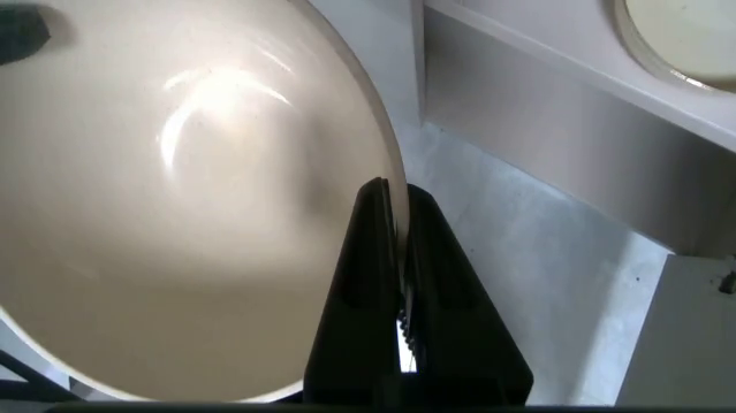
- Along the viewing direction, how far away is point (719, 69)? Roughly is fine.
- Roughly 0.22 m from the viewpoint.
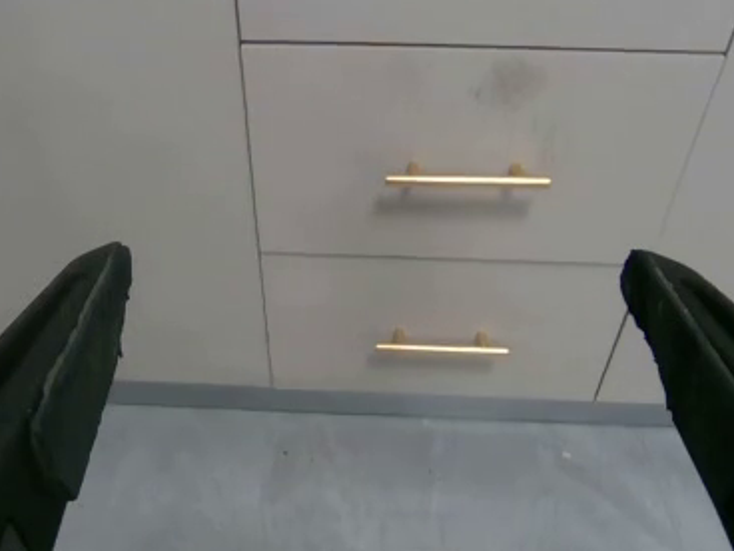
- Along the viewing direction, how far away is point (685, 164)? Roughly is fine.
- Roughly 0.65 m from the viewpoint.
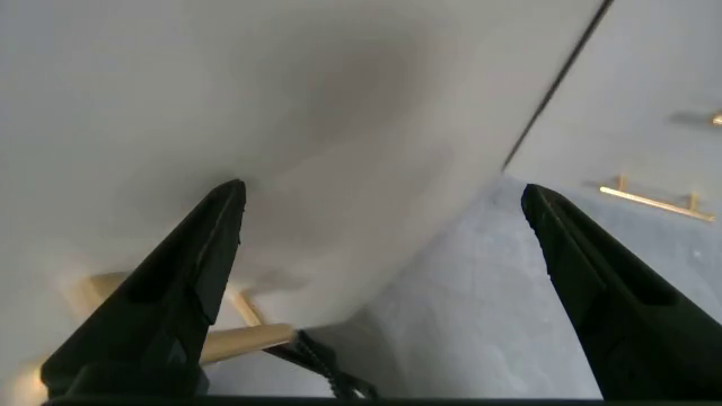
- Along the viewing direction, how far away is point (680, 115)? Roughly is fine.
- Roughly 0.41 m from the viewpoint.
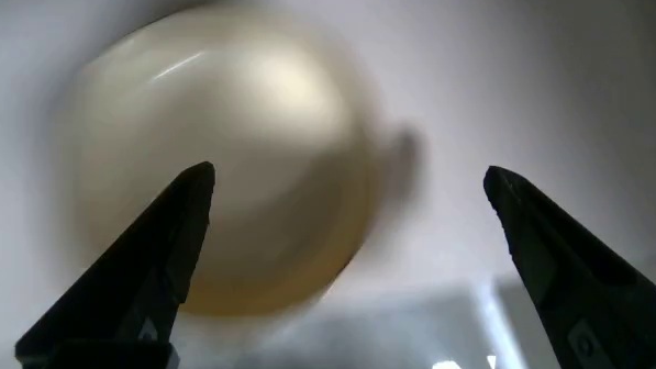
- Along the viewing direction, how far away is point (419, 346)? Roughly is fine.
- Roughly 0.55 m from the viewpoint.
